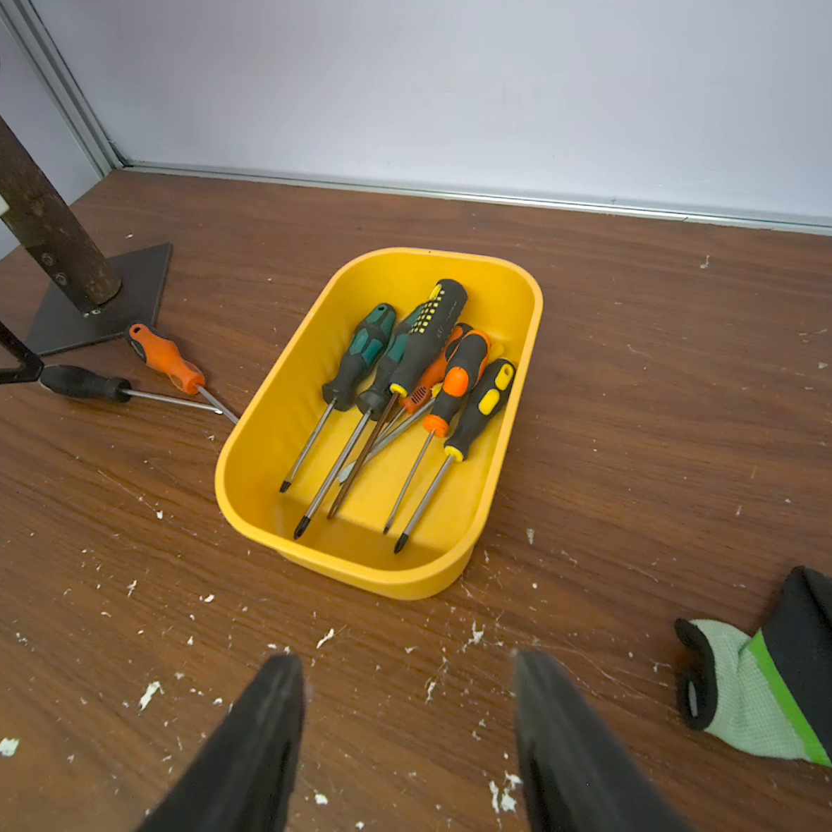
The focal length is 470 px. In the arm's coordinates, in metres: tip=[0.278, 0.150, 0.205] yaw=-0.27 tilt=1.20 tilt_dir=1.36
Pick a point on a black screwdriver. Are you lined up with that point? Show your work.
Black screwdriver: at (373, 331)
Where the gripper would land if lowered vertically: (460, 794)
Error right in the picture ≈ -0.043 m
Error up in the picture ≈ 0.284 m
Picture right, in the arm's axes = (cos(yaw), sin(yaw)) = (cos(-0.27), sin(-0.27)) = (0.964, -0.267)
Picture up, in the arm's axes = (-sin(yaw), cos(yaw)) = (0.267, 0.964)
Move = error right × picture right + error up × picture up = -0.043 × (0.964, -0.267) + 0.284 × (0.267, 0.964) = (0.034, 0.285) m
Target = tip + move = (0.278, 0.150) + (0.034, 0.285) = (0.312, 0.435) m
Length of the move = √(0.034² + 0.285²) = 0.287 m
Lined up (within 0.02 m)? 0.287 ≥ 0.02, so no
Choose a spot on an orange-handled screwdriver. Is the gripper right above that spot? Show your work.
Orange-handled screwdriver: at (156, 351)
Where the gripper would land if lowered vertically: (460, 794)
Error right in the picture ≈ -0.250 m
Error up in the picture ≈ 0.305 m
Picture right, in the arm's axes = (cos(yaw), sin(yaw)) = (cos(-0.27), sin(-0.27)) = (0.964, -0.267)
Picture up, in the arm's axes = (-sin(yaw), cos(yaw)) = (0.267, 0.964)
Move = error right × picture right + error up × picture up = -0.250 × (0.964, -0.267) + 0.305 × (0.267, 0.964) = (-0.160, 0.361) m
Target = tip + move = (0.278, 0.150) + (-0.160, 0.361) = (0.118, 0.511) m
Length of the move = √((-0.160)² + 0.361²) = 0.395 m
Lined up (within 0.02 m)? 0.395 ≥ 0.02, so no
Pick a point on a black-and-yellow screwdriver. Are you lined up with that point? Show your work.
Black-and-yellow screwdriver: at (490, 395)
Where the gripper would land if lowered vertically: (460, 794)
Error right in the picture ≈ 0.043 m
Error up in the picture ≈ 0.214 m
Picture right, in the arm's axes = (cos(yaw), sin(yaw)) = (cos(-0.27), sin(-0.27)) = (0.964, -0.267)
Picture up, in the arm's axes = (-sin(yaw), cos(yaw)) = (0.267, 0.964)
Move = error right × picture right + error up × picture up = 0.043 × (0.964, -0.267) + 0.214 × (0.267, 0.964) = (0.099, 0.195) m
Target = tip + move = (0.278, 0.150) + (0.099, 0.195) = (0.377, 0.345) m
Length of the move = √(0.099² + 0.195²) = 0.219 m
Lined up (within 0.02 m)? 0.219 ≥ 0.02, so no
